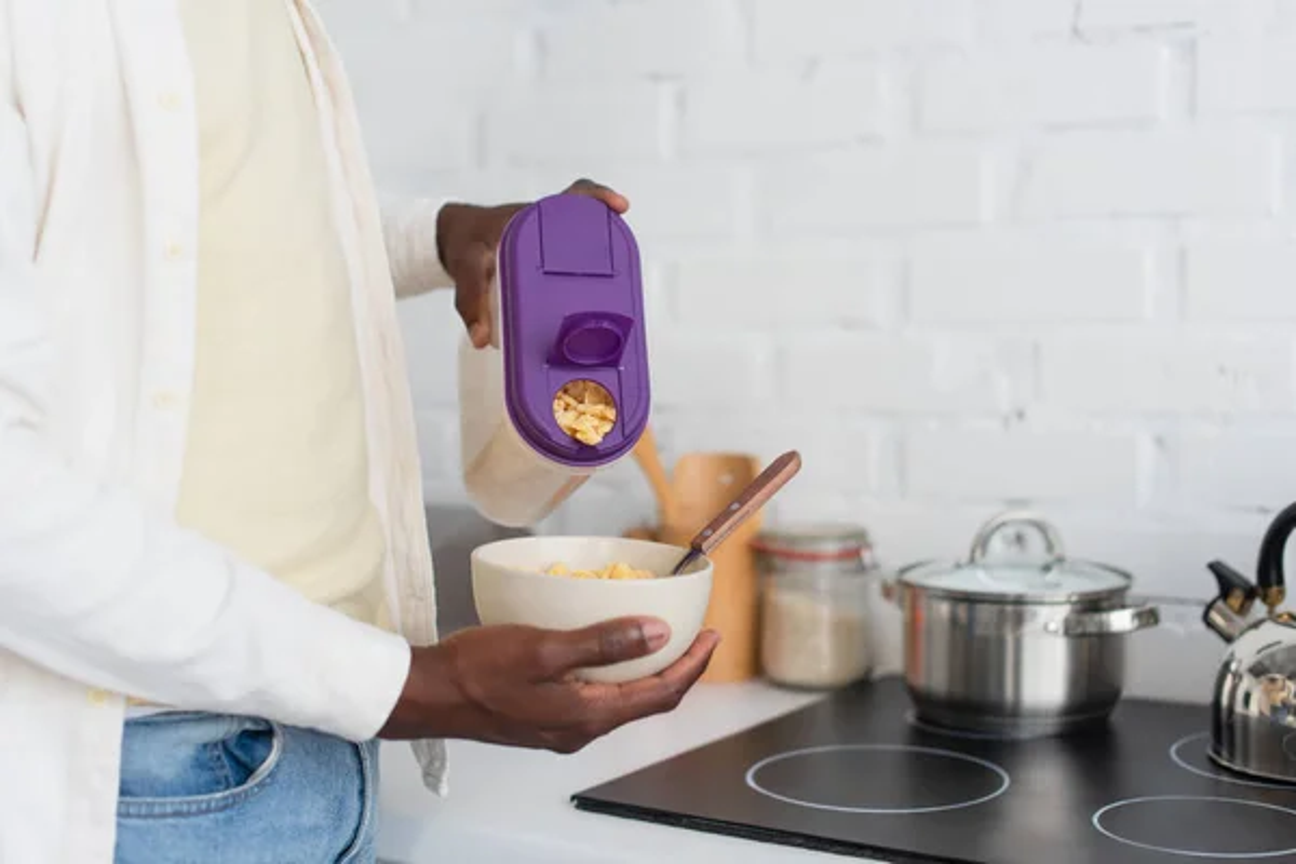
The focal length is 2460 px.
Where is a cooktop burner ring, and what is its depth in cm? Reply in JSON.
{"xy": [886, 748], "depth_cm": 188.6}
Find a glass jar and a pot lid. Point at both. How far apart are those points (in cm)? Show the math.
Glass jar: pixel (815, 605), depth: about 208.6 cm
Pot lid: pixel (1018, 567), depth: about 199.4 cm
Difference in the image plane: about 16.3 cm
Depth difference = 208.6 - 199.4 = 9.2 cm
Distance = sqrt(difference in the image plane^2 + depth difference^2) = sqrt(16.3^2 + 9.2^2) = 18.7 cm
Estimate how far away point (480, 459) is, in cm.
168.3
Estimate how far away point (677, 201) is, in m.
2.24
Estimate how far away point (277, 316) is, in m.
1.54
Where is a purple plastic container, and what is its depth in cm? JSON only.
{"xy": [551, 351], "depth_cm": 154.9}
